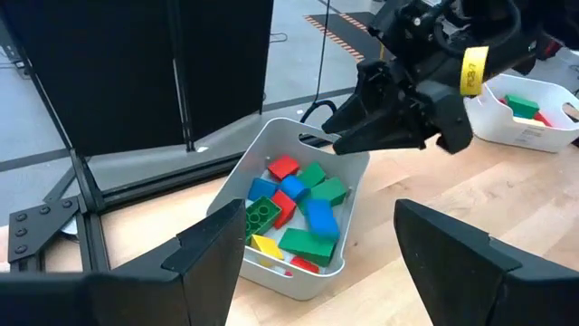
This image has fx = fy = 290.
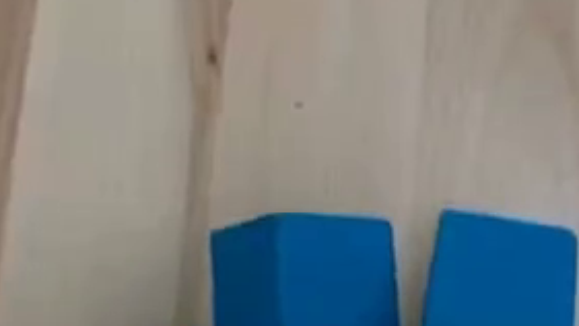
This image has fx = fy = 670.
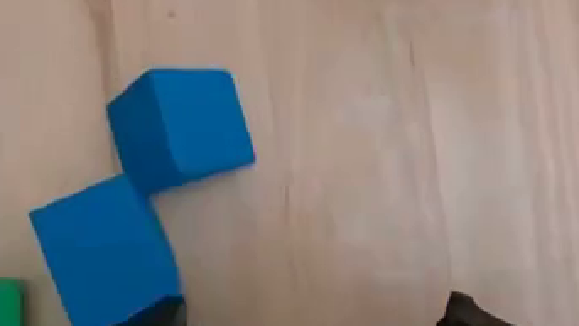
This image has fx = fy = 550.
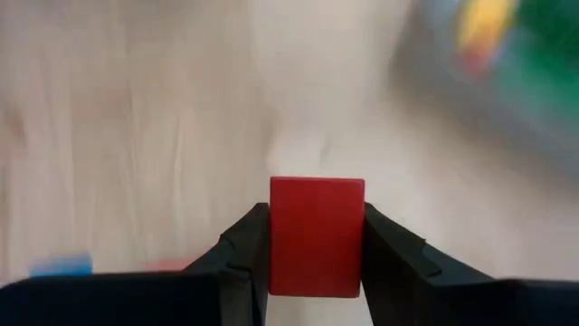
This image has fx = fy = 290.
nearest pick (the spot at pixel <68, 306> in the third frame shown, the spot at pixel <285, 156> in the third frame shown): The spot at pixel <68, 306> in the third frame shown.
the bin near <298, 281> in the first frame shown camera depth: 0.28 m.
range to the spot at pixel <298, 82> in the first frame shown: 2.32 m.
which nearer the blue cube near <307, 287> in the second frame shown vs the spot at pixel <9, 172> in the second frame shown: The blue cube near <307, 287> in the second frame shown.
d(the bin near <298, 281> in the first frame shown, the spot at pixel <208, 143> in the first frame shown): 1.50 m.
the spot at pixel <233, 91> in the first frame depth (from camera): 1.64 m.
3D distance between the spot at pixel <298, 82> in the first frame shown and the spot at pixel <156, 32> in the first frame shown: 1.29 m.
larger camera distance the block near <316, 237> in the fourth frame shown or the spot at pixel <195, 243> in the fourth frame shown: The spot at pixel <195, 243> in the fourth frame shown.
